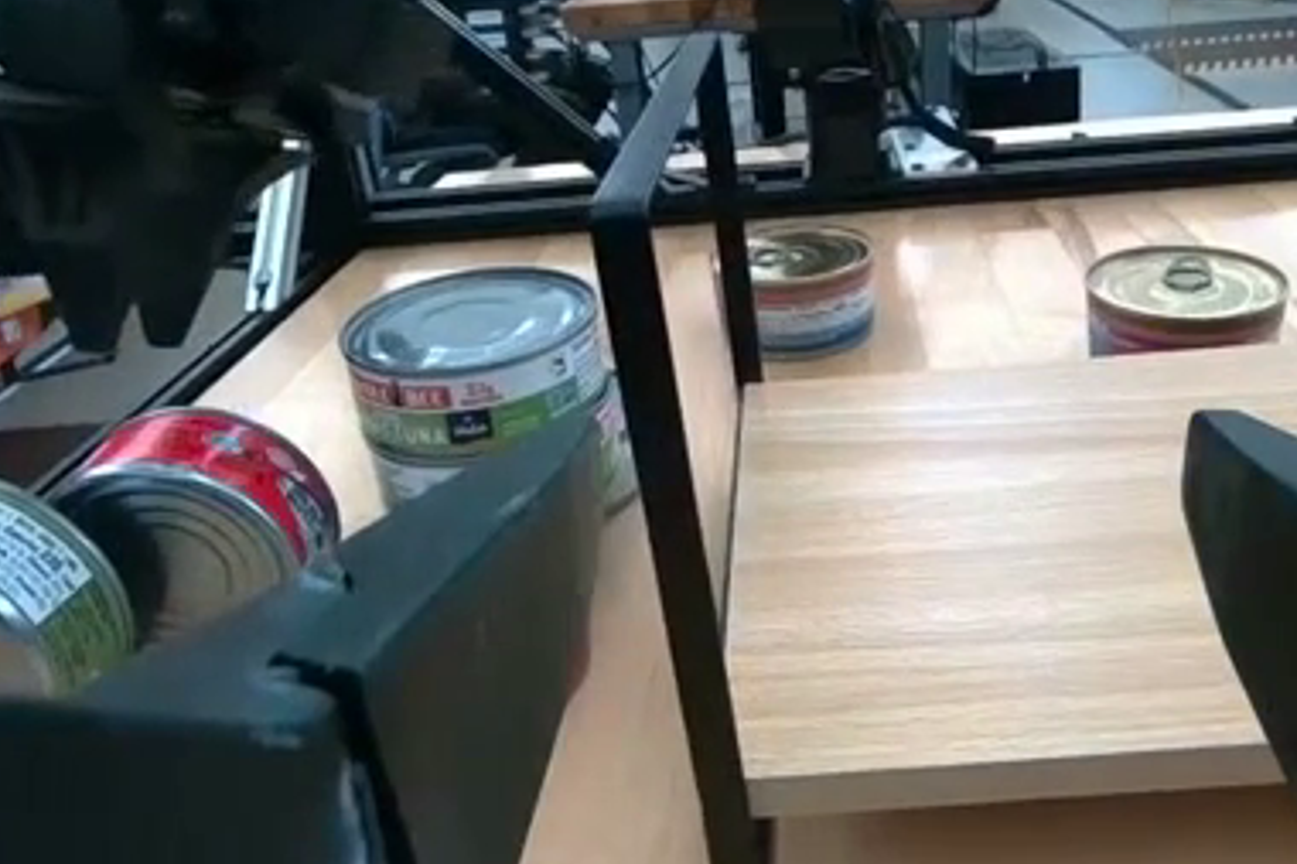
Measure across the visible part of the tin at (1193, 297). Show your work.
Actual span ≈ 8.2 cm
Endpoints: (1091, 303), (1288, 292)
Span in pixels = √((1288 − 1091)² + (303 − 292)²) = 197 px
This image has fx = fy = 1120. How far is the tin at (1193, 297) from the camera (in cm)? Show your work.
Distance from the camera = focal length × actual span ÷ span in pixels = 1120 × 8.2 ÷ 197 = 46.6 cm
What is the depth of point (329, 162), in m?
0.82
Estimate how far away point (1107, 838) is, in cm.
27.6
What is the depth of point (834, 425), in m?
0.38
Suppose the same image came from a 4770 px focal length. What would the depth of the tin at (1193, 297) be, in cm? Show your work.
Distance from the camera = focal length × actual span ÷ span in pixels = 4770 × 8.2 ÷ 197 = 198.5 cm
